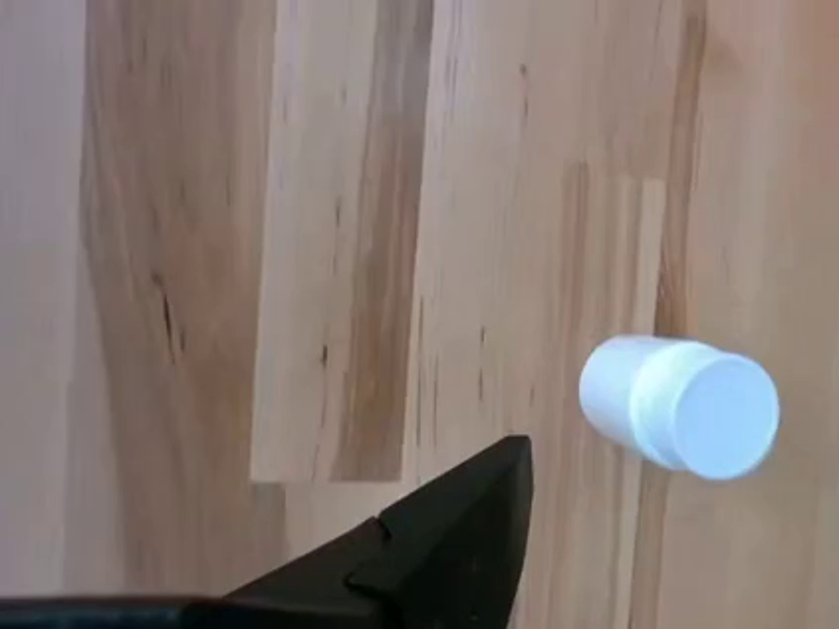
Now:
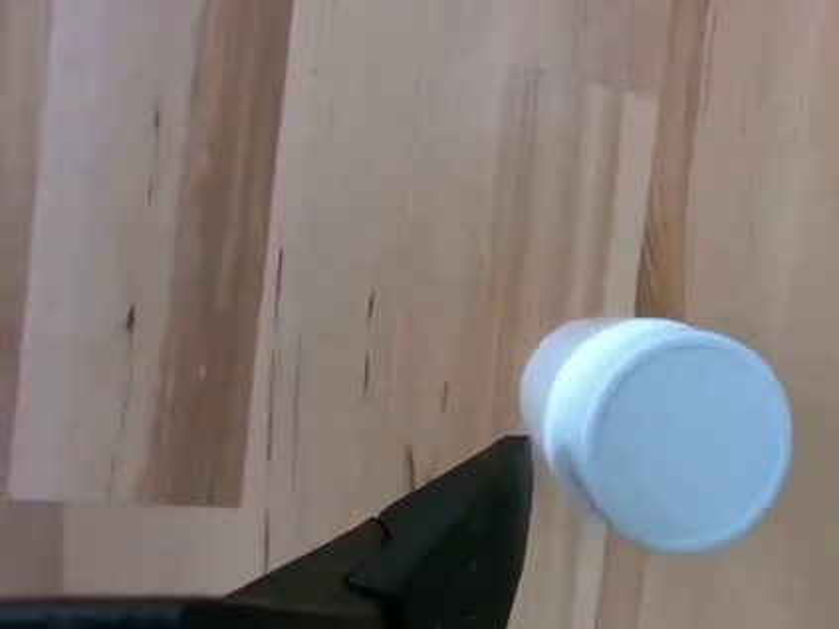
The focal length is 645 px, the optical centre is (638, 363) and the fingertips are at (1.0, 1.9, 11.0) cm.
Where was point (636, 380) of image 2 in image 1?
[694, 389]
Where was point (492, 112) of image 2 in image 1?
[557, 196]
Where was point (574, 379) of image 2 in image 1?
[652, 390]
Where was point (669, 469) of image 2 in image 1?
[714, 439]
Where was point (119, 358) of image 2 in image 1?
[318, 382]
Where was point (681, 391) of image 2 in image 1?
[722, 391]
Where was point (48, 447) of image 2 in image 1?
[273, 446]
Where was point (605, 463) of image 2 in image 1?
[682, 444]
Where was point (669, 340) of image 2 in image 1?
[710, 362]
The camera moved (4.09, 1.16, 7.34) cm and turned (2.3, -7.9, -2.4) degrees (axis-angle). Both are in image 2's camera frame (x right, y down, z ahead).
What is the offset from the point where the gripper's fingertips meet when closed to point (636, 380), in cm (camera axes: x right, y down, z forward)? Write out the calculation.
In image 1: (694, 389)
Lens distortion: small
Without the rotation = (694, 389) rotated by (-2.3, 7.9, 2.4) degrees = (784, 420)
Parallax in x = 784 - 636 = 148 px
Pixels from centre = 784 - 638 = 146 px
Depth = (focal length · move right - pixels from centre · move ahead) / parallax = (645 · 4.09 - 146 · 7.34) / 148 = (2638.05 - 1071.64) / 148 = 1566.41 / 148 = 10.6 cm
Right of the camera = (x - centre x) · depth / focal length = (636 - 638) · 10.6 / 645 = 0.0 cm
Down from the camera = (y - centre y) · depth / focal length = (380 - 363) · 10.6 / 645 = 0.3 cm
Offset = (right, down, depth) - fingertips = (0.0, 0.3, 10.6) - (1.0, 1.9, 11.0) = (-1.0, -1.6, -0.4) cm
Between the fingers? maybe
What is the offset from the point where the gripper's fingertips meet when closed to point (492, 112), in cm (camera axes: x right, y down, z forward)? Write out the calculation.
In image 1: (557, 196)
Lens distortion: small
Without the rotation = (557, 196) rotated by (-2.3, 7.9, 2.4) degrees = (653, 223)
Parallax in x = 653 - 492 = 161 px
Pixels from centre = 653 - 638 = 15 px
Depth = (focal length · move right - pixels from centre · move ahead) / parallax = (645 · 4.09 - 15 · 7.34) / 161 = (2638.05 - 110.1) / 161 = 2527.95 / 161 = 15.7 cm
Right of the camera = (x - centre x) · depth / focal length = (492 - 638) · 15.7 / 645 = -3.6 cm
Down from the camera = (y - centre y) · depth / focal length = (112 - 363) · 15.7 / 645 = -6.1 cm
Offset = (right, down, depth) - fingertips = (-3.6, -6.1, 15.7) - (1.0, 1.9, 11.0) = (-4.6, -8.0, 4.7) cm
Between the fingers? no
